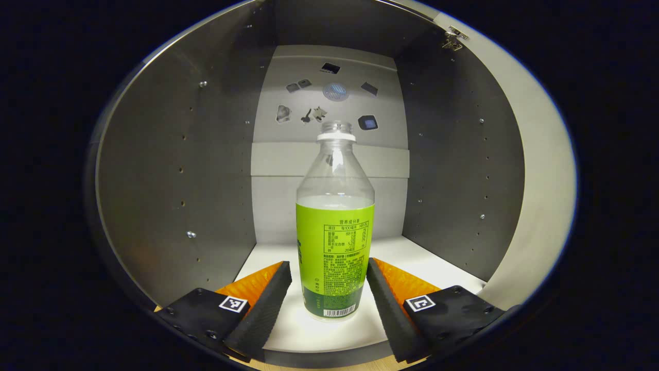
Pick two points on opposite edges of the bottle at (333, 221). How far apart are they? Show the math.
Physical size ≈ 5.1 cm
Edge pixels: (296, 221), (372, 221)
Size in the image = 372 - 296 = 76 px
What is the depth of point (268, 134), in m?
0.31
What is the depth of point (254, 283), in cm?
8.6
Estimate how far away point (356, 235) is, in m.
0.10
